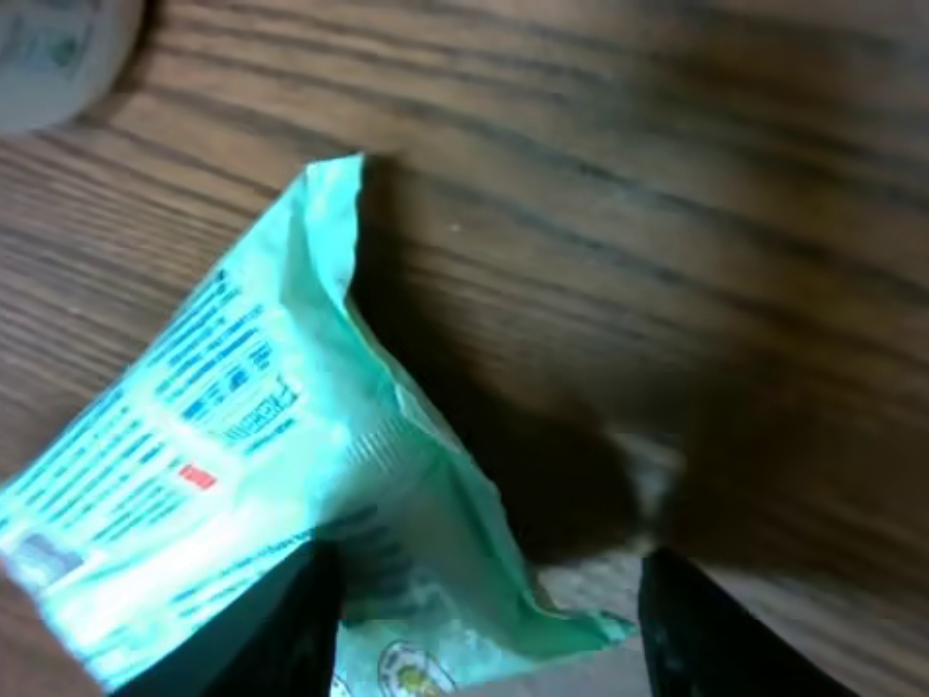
(1) How far ahead of the fingertips, along the approach axis, is the teal packet at (266, 442)?
Solution: 0.3 in
(2) gripper cam: up or down to line up with the teal packet at (266, 442)?
Solution: up
(3) In which direction and by how much should the end effector translate sideways to align with the teal packet at (266, 442)?
Solution: left 1.3 in
